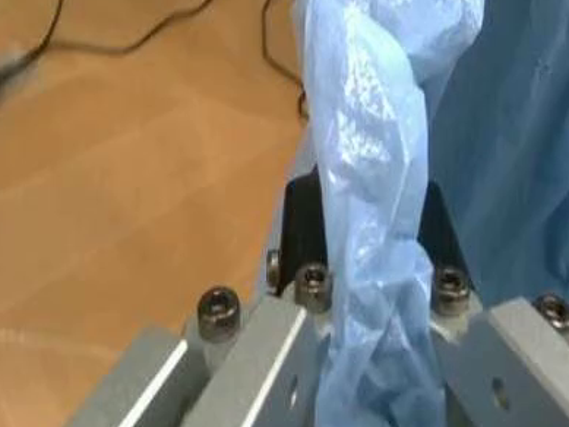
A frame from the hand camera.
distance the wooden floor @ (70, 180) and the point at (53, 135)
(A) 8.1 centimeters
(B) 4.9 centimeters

A

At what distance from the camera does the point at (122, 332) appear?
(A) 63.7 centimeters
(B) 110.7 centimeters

A

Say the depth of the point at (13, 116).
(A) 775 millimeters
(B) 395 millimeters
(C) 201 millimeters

A

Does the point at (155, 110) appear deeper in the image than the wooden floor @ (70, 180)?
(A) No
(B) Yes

B

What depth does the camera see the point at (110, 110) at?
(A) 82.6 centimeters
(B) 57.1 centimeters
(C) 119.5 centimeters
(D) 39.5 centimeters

A

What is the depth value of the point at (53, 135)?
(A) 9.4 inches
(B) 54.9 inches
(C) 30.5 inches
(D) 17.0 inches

C

